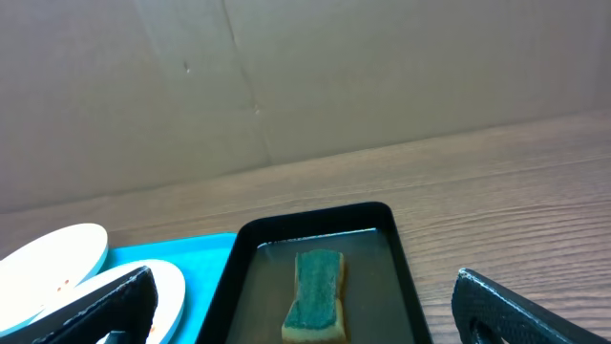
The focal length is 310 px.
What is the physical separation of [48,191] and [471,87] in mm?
942

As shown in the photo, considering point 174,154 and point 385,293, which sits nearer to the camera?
point 385,293

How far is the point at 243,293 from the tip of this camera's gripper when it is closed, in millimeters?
275

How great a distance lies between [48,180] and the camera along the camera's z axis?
709 millimetres

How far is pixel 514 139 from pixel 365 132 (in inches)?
9.95

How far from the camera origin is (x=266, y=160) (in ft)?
2.133

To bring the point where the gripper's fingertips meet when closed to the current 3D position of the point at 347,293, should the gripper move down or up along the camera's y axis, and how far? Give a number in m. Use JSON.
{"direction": "down", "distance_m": 0.089}

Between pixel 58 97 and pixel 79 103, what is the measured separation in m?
0.042

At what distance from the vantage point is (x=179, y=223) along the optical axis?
1.708 ft

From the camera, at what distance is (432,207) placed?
40.7 centimetres

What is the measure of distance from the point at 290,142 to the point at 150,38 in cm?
31.6

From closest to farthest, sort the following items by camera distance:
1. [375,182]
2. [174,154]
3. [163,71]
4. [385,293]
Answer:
[385,293] → [375,182] → [163,71] → [174,154]

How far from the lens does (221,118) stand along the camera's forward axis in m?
0.614

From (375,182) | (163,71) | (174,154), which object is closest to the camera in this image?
(375,182)

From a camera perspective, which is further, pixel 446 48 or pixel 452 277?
pixel 446 48

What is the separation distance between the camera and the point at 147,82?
0.587 m

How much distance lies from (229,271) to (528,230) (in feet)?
1.072

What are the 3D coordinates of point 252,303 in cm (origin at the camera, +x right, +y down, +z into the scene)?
(-5.3, 14.1, 32.8)

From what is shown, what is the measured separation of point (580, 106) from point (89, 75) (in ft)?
3.004

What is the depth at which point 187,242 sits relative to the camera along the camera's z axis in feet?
1.437

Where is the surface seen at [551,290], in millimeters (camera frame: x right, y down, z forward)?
(216, 105, 267)

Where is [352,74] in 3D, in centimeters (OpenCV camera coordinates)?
(9.0, -17.5, 55.9)

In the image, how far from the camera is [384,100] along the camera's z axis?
57.7 centimetres

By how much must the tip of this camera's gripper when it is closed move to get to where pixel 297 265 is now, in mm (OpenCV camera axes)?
(-5, 65, 232)

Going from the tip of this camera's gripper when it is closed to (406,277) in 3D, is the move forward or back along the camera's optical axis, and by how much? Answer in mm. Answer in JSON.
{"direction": "forward", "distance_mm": 192}

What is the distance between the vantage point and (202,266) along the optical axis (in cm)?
40.0

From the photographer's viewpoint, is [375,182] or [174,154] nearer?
[375,182]
